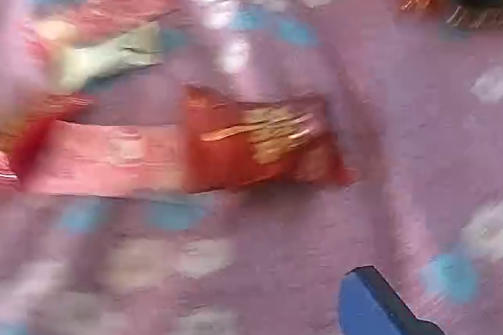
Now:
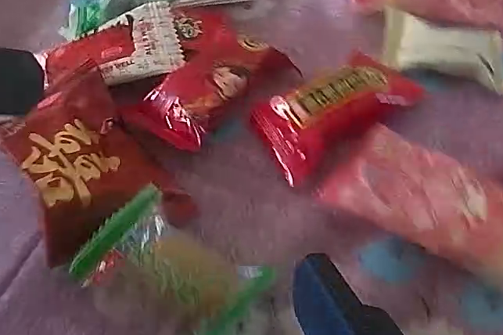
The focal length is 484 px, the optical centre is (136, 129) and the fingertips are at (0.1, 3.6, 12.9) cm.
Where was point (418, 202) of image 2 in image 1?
[81, 169]
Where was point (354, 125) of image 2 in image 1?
[38, 141]
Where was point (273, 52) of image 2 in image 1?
out of view
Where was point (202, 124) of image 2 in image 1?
out of view
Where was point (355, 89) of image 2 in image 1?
[30, 119]
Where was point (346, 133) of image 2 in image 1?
[35, 149]
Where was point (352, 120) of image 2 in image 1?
[34, 139]
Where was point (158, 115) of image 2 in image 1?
out of view
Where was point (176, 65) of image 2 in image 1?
out of view
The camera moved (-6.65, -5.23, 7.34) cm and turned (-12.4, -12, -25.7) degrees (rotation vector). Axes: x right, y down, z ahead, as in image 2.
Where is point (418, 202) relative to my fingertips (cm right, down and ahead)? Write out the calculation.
Same point in image 1: (81, 169)
Lens distortion: too large to triangulate
Depth ≈ 13.2 cm
Right of the camera ≈ 8.9 cm
Down from the camera ≈ 2.3 cm
From the fingertips = (right, down, depth) − fingertips = (8.9, 2.3, 13.2) − (0.1, 3.6, 12.9) = (8.8, -1.3, 0.3) cm
Is that point where the fingertips would close? no
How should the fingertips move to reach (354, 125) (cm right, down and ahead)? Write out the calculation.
Same point in image 1: (38, 141)
Lens distortion: too large to triangulate
Depth ≈ 15.8 cm
Right of the camera ≈ 7.7 cm
Down from the camera ≈ -0.2 cm
From the fingertips = (right, down, depth) − fingertips = (7.7, -0.2, 15.8) − (0.1, 3.6, 12.9) = (7.6, -3.8, 2.9) cm
Is that point where the fingertips would close? no
